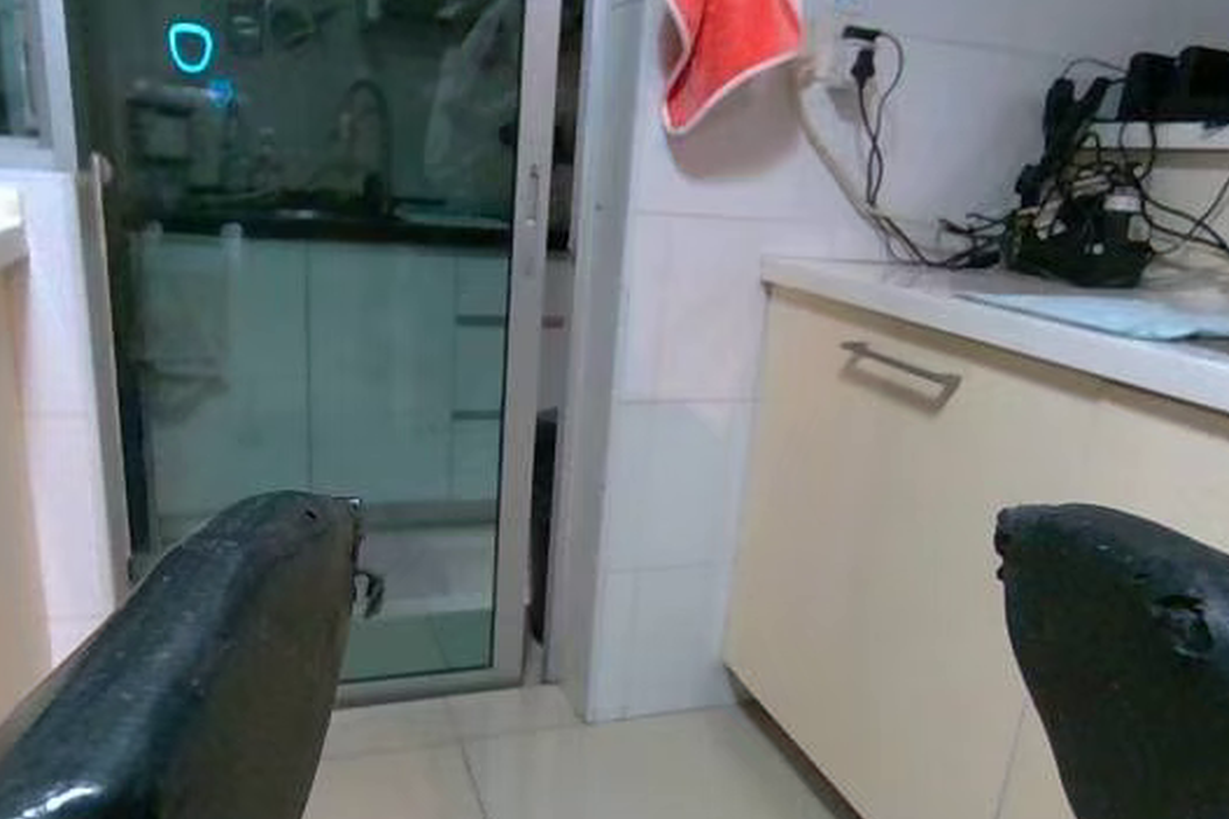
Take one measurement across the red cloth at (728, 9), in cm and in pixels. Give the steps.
Physical size ≈ 15.2 cm
Edge pixels: (670, 9), (796, 9)
Size in the image = 796 − 670 = 126 px
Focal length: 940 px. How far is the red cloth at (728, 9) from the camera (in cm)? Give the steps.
Depth = focal length × physical size ÷ size in the image = 940 × 15.2 ÷ 126 = 113.4 cm
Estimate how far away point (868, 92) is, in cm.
122.2
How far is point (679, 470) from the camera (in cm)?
132.9
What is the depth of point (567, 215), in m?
1.33
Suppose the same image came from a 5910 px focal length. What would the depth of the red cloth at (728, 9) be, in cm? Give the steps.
Depth = focal length × physical size ÷ size in the image = 5910 × 15.2 ÷ 126 = 713.0 cm
